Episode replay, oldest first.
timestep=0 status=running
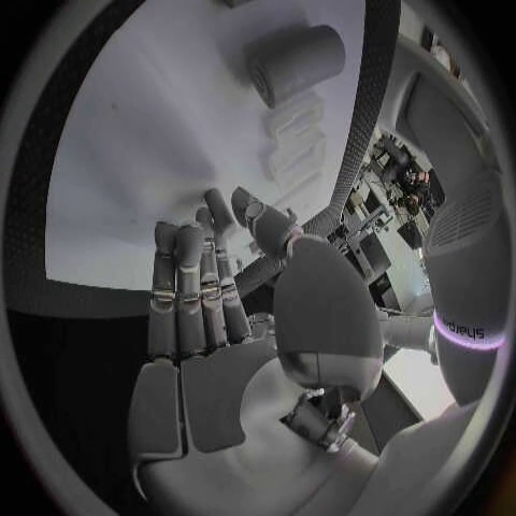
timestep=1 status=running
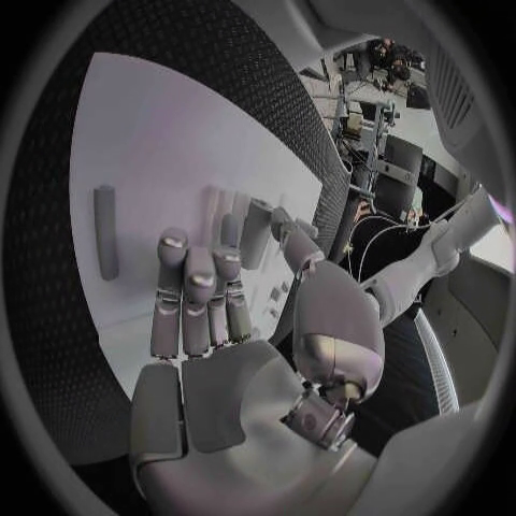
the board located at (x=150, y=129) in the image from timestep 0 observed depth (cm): 6.4
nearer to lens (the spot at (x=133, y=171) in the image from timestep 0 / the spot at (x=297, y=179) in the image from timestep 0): spot at (x=133, y=171) in the image from timestep 0
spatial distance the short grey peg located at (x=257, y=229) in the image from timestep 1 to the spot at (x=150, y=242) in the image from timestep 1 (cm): 10.1
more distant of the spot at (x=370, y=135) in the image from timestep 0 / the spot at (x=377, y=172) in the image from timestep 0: spot at (x=377, y=172) in the image from timestep 0
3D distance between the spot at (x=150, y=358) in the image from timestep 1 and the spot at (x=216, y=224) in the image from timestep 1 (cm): 15.4
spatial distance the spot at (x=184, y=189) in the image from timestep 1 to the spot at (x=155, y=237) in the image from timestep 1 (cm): 4.0
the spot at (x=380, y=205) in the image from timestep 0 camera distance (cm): 104.3
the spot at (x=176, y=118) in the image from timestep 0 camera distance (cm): 7.0
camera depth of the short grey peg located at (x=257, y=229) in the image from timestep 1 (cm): 14.8
